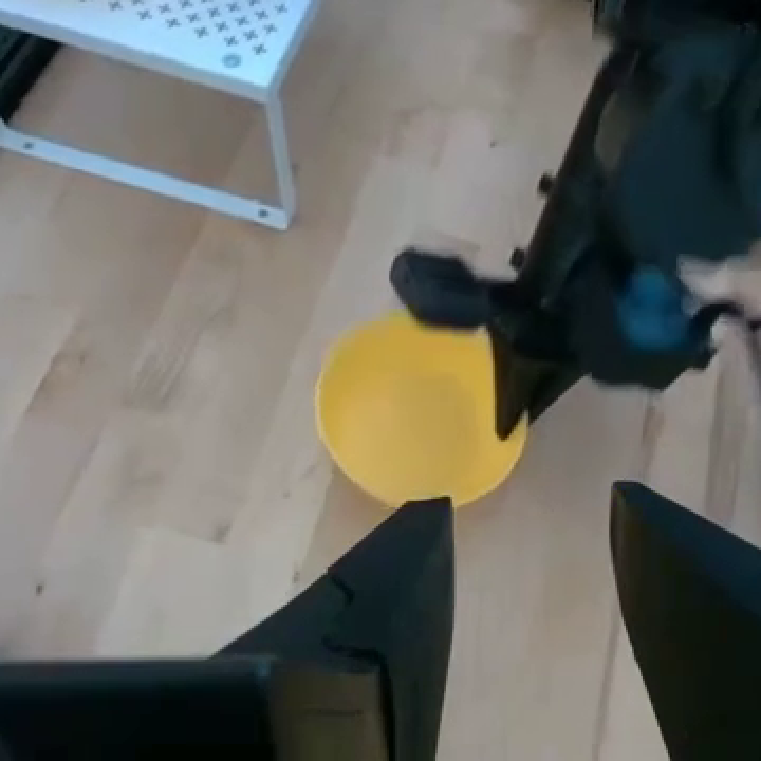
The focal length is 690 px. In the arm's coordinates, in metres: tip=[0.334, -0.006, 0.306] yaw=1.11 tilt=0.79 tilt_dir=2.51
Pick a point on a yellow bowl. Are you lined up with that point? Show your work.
Yellow bowl: at (417, 447)
Going straight down, the gripper lands at: (389, 644)
Error right in the picture ≈ 0.011 m
Error up in the picture ≈ 0.113 m
Picture right, in the arm's axes = (cos(yaw), sin(yaw)) = (cos(1.11), sin(1.11)) = (0.445, 0.896)
Picture up, in the arm's axes = (-sin(yaw), cos(yaw)) = (-0.896, 0.445)
Move = error right * picture right + error up * picture up = 0.011 * (0.445, 0.896) + 0.113 * (-0.896, 0.445) = (-0.096, 0.060) m
Target = tip + move = (0.334, -0.006) + (-0.096, 0.060) = (0.238, 0.054) m
Distance to move = sqrt((-0.096)^2 + 0.060^2) = 0.113 m
Lined up (within 0.02 m)? 0.113 >= 0.02, so no
